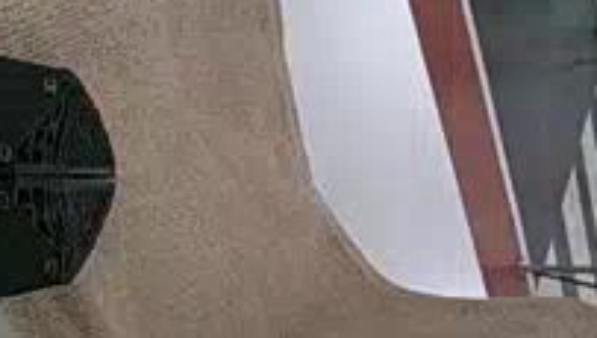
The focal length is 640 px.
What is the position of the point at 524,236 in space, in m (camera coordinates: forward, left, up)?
(3.601, -1.304, -0.390)

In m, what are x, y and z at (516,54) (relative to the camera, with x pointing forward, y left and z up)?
(3.690, -1.280, 0.673)

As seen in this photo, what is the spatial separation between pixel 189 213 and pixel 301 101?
0.11 m

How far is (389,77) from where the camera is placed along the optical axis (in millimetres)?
451

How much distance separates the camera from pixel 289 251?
0.33m

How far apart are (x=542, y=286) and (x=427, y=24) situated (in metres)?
2.09

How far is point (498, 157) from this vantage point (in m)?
3.28

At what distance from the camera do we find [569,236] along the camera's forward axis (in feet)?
14.85

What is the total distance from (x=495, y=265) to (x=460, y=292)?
2769mm

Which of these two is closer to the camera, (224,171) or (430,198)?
(224,171)

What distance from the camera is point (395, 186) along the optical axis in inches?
17.77

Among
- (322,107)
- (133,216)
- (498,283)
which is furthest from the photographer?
(498,283)

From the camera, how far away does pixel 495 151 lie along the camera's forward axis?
3259mm

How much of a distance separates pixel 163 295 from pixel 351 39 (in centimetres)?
21.9

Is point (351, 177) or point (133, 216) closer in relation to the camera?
point (133, 216)

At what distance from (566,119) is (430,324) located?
4.79 meters

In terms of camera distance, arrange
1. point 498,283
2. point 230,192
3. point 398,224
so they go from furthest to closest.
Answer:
point 498,283
point 398,224
point 230,192

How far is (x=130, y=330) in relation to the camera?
0.827ft

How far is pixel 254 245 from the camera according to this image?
30.8cm

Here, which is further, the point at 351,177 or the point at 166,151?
the point at 351,177

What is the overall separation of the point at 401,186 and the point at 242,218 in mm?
185

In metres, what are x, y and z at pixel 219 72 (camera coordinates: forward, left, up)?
(0.297, 0.036, 0.045)

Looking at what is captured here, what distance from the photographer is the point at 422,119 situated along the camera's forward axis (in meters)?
0.49
